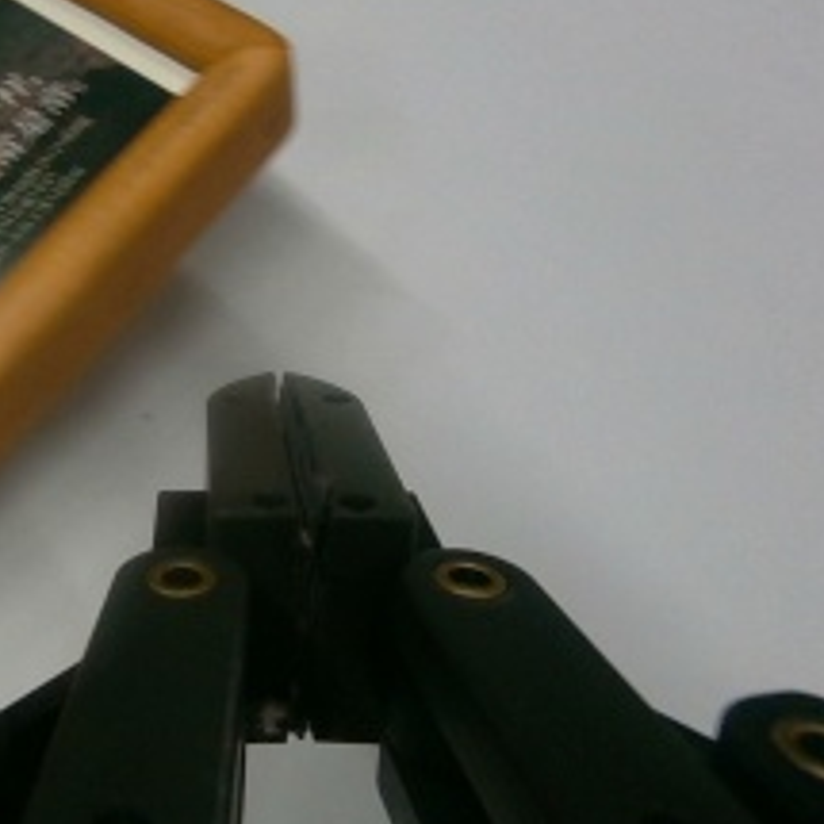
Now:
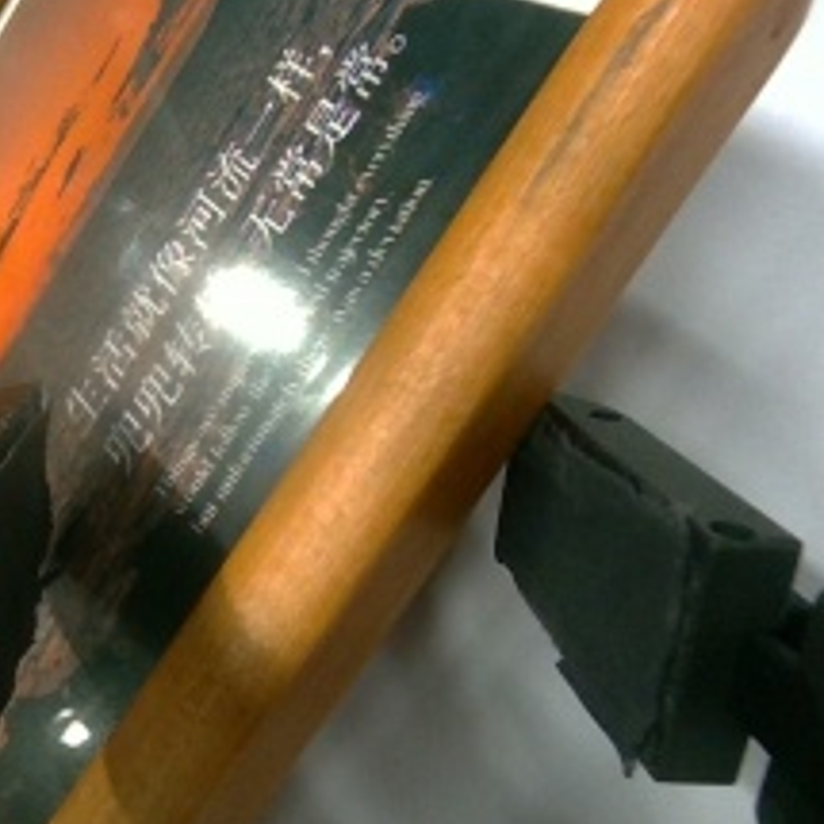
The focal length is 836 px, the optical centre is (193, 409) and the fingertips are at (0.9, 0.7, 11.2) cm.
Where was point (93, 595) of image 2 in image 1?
out of view
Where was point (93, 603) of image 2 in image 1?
out of view
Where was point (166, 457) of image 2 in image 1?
out of view
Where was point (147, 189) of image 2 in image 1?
out of view
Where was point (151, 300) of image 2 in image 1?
out of view
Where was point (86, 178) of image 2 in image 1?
out of view
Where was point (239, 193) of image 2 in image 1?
out of view
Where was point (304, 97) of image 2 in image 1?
[17, 105]
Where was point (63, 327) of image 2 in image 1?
out of view
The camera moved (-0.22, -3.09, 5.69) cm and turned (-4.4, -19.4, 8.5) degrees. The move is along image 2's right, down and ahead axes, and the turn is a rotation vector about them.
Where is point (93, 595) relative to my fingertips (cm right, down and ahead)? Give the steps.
In image 1: out of view, so can't triangulate
Depth ≈ 10.0 cm
Right of the camera = (x - centre x) · depth / focal length = (93 - 193) · 10.0 / 836 = -1.2 cm
Down from the camera = (y - centre y) · depth / focal length = (595 - 409) · 10.0 / 836 = 2.2 cm
From the fingertips = (right, down, depth) - fingertips = (-1.2, 2.2, 10.0) - (0.9, 0.7, 11.2) = (-2.1, 1.5, -1.2) cm
Between the fingers? maybe
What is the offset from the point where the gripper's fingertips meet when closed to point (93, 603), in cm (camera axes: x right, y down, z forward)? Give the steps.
In image 1: out of view, so can't triangulate
Depth ≈ 10.0 cm
Right of the camera = (x - centre x) · depth / focal length = (93 - 193) · 10.0 / 836 = -1.2 cm
Down from the camera = (y - centre y) · depth / focal length = (603 - 409) · 10.0 / 836 = 2.3 cm
From the fingertips = (right, down, depth) - fingertips = (-1.2, 2.3, 10.0) - (0.9, 0.7, 11.2) = (-2.1, 1.6, -1.2) cm
Between the fingers? maybe
